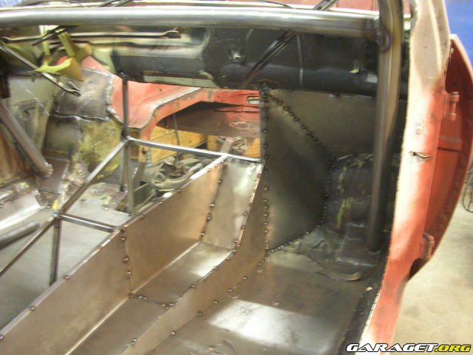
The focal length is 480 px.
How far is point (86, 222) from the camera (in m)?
1.252
